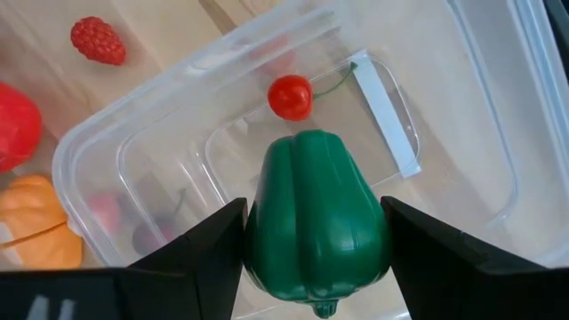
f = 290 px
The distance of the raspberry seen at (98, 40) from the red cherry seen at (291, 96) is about 11 centimeters.
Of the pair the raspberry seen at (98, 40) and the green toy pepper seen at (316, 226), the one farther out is the raspberry.
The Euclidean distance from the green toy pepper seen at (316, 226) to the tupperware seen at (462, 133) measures 15 centimeters.
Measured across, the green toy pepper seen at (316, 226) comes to 4 centimeters.
